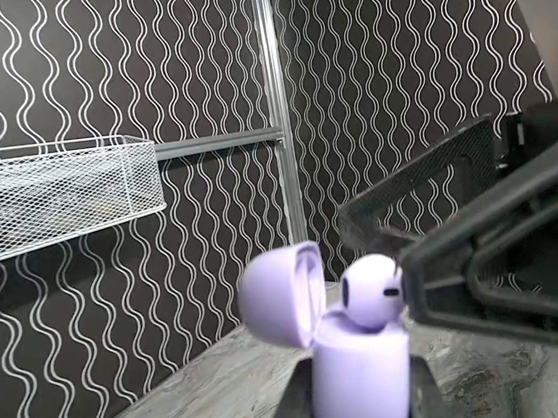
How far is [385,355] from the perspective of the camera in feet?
0.235

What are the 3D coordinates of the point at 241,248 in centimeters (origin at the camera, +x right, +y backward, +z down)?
(-8.2, -97.4, 8.6)

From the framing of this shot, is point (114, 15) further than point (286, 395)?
Yes

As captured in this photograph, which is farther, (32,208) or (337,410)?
(32,208)

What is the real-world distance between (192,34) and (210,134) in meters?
0.212

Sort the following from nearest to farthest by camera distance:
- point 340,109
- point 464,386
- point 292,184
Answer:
point 464,386
point 340,109
point 292,184

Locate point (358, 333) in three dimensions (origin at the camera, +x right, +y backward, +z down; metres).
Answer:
(0.017, -0.077, 0.024)

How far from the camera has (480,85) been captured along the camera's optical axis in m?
0.666

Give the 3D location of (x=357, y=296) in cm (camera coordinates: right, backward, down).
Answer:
(1.7, -7.9, 1.7)

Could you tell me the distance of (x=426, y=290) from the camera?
76mm

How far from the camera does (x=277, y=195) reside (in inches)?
42.14

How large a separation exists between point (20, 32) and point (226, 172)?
432 mm

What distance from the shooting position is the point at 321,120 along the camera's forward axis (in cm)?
97.2

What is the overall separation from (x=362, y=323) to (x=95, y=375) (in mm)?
769

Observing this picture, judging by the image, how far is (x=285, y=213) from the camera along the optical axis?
1.093m

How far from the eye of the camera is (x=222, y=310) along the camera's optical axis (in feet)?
3.050

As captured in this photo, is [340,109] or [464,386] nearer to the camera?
[464,386]

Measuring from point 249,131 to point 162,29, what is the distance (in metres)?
0.281

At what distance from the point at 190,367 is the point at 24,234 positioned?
1.302 feet

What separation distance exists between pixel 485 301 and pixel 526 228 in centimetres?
1.8

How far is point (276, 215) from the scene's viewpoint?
1.065 metres

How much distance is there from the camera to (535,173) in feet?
0.236

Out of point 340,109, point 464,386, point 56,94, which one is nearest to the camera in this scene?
point 464,386
